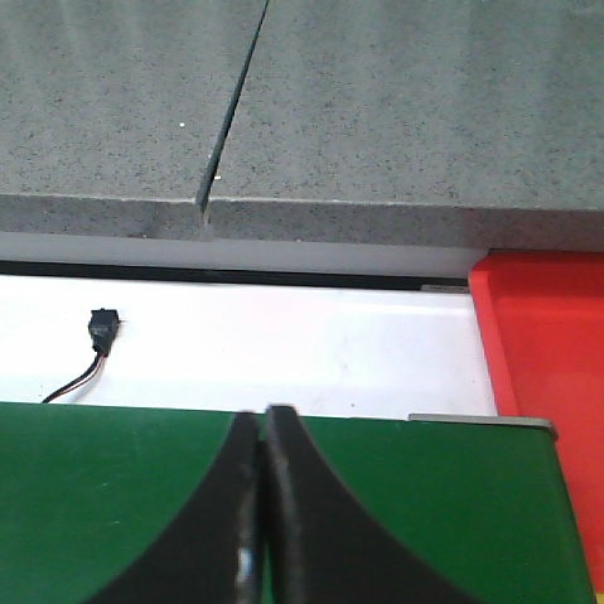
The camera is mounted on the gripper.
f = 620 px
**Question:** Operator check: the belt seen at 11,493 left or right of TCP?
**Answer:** I'd say left.

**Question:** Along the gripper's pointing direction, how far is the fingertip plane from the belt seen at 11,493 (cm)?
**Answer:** About 17.1 centimeters along the axis.

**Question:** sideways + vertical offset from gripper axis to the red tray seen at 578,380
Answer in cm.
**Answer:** You'd move 22.2 centimeters to the right and 14.6 centimeters down.

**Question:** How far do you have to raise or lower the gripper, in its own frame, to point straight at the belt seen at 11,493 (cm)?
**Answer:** In the gripper's own frame, the vertical correction needed to align with the belt seen at 11,493 is 14.5 centimeters down.

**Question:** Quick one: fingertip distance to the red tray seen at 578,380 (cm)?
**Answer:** I'd put it at 39.9 centimeters.

